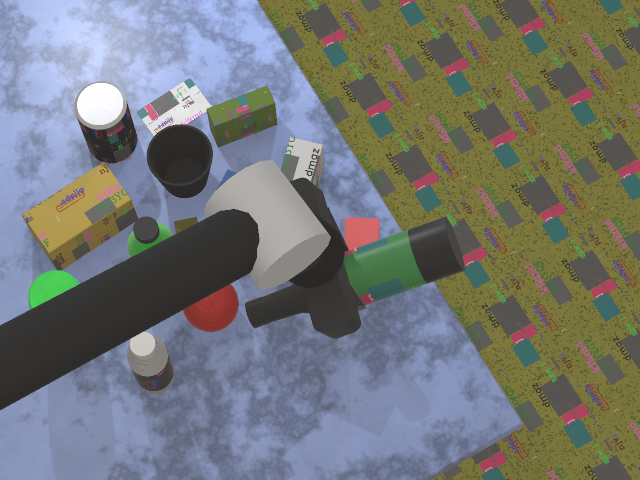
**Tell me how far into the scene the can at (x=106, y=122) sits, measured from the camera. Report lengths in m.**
2.09 meters

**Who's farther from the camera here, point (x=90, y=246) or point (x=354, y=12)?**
point (x=354, y=12)

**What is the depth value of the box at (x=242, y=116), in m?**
2.15 meters

